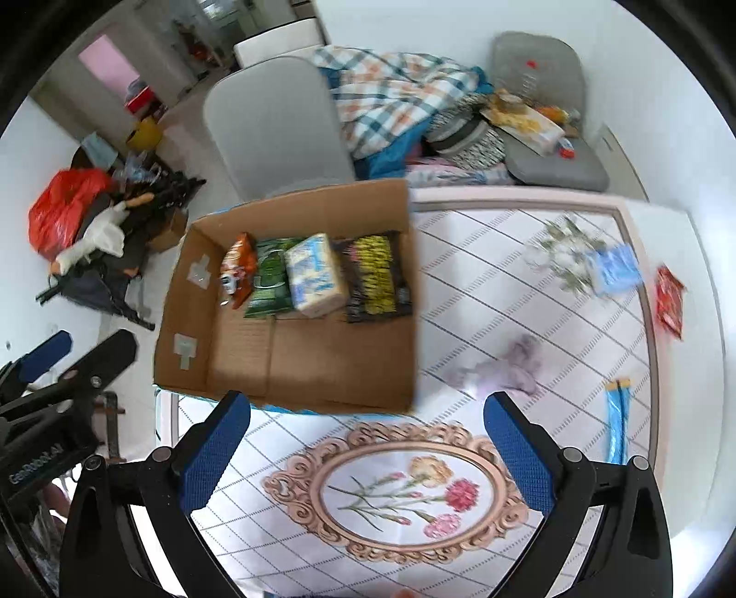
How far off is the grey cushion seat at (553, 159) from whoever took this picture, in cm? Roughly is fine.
approx. 66 cm
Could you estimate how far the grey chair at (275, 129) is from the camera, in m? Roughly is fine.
approx. 0.62 m
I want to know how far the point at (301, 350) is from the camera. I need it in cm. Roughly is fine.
approx. 36 cm
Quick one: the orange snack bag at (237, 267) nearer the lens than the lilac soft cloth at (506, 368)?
no
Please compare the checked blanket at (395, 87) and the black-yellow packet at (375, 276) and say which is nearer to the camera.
the black-yellow packet
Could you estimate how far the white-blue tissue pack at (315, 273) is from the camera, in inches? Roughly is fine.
approx. 13 in
